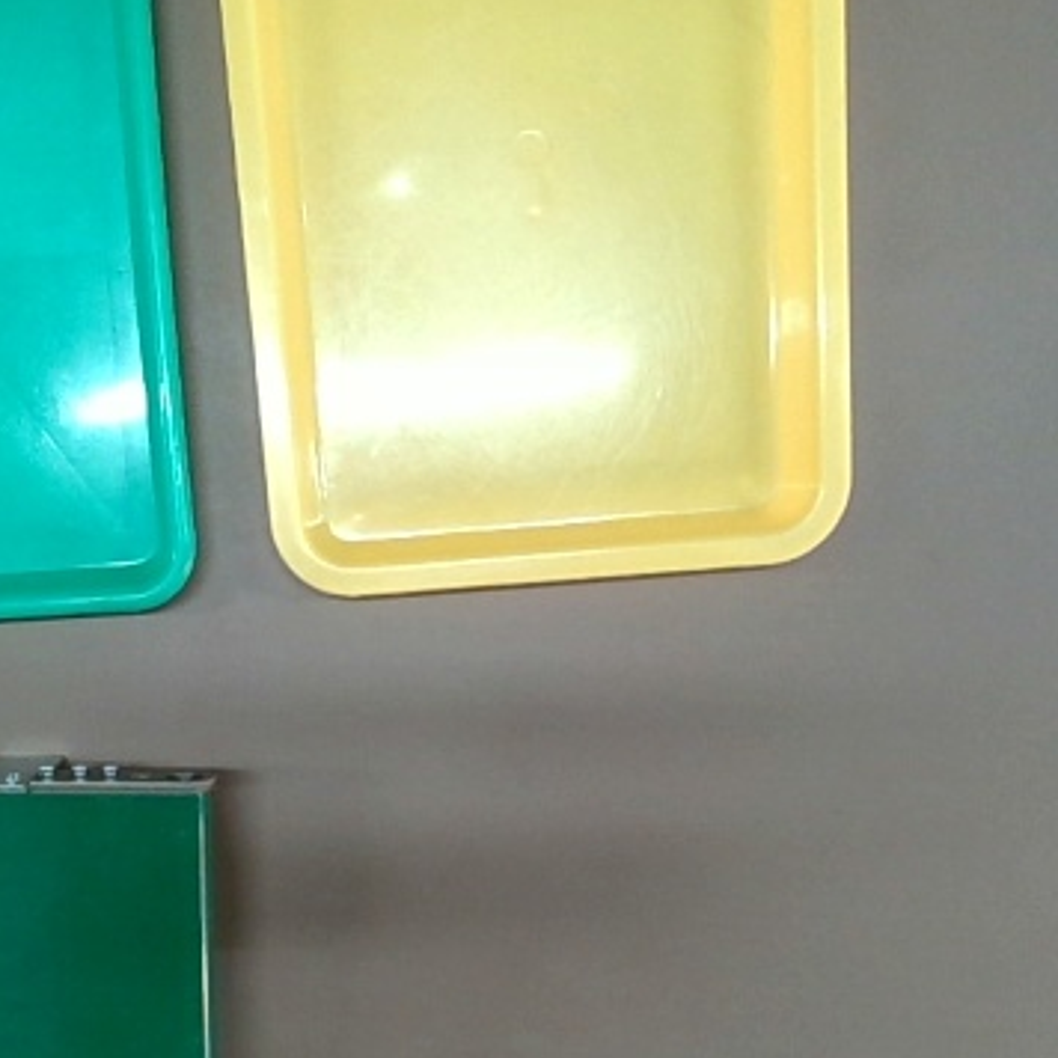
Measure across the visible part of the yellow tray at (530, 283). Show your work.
Physical span ~ 26.7 cm
Edge pixels: (252, 293), (849, 284)
Span in the image = sqrt((849 - 252)**2 + (293 - 284)**2) = 597 px
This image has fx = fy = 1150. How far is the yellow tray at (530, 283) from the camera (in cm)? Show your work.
Distance = focal length * physical span / span in the image = 1150 * 26.7 / 597 = 51.4 cm
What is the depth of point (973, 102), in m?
0.51
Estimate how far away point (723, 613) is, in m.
0.55
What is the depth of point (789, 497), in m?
0.54
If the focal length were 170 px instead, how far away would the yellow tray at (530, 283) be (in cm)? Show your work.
Distance = focal length * physical span / span in the image = 170 * 26.7 / 597 = 7.6 cm
